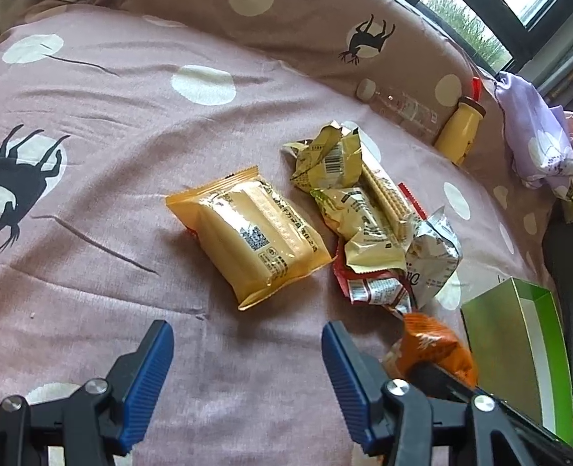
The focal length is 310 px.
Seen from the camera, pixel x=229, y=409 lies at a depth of 0.14 m.
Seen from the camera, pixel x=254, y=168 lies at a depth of 0.23 m.
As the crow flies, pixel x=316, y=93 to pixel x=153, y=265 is 0.32 m.
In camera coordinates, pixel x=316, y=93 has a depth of 0.38 m.
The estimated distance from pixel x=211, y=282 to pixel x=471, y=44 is 1.52 m.
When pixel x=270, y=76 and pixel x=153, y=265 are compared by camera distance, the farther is pixel x=270, y=76.
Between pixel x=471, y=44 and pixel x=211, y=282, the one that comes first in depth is pixel x=211, y=282.
